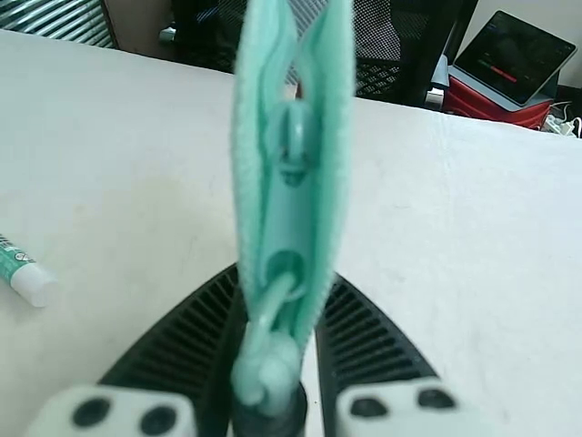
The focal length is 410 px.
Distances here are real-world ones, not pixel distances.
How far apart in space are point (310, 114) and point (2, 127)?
386mm

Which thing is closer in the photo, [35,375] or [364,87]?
[35,375]

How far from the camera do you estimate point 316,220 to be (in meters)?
0.099

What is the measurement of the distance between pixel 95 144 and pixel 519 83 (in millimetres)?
1263

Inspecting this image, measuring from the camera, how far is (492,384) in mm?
253

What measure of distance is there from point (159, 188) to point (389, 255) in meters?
0.193

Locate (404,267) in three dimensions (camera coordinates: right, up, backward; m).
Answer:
(0.078, -0.036, -0.309)

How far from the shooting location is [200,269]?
0.938 feet

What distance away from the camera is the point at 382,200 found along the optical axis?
0.357 m

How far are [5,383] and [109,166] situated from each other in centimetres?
18.5

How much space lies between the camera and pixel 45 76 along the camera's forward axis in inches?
16.96

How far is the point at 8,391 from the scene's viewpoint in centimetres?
21.8

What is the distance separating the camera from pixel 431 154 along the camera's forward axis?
0.414 m

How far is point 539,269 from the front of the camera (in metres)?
0.323

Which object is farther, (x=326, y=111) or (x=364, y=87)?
(x=364, y=87)

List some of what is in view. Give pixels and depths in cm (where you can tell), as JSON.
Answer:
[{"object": "white tube", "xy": [20, 271], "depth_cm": 24.8}, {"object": "pouch", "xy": [296, 91]}, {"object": "table", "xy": [473, 228], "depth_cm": 34.6}]

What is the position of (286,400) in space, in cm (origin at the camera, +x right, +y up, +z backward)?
(-0.3, -4.4, -10.1)
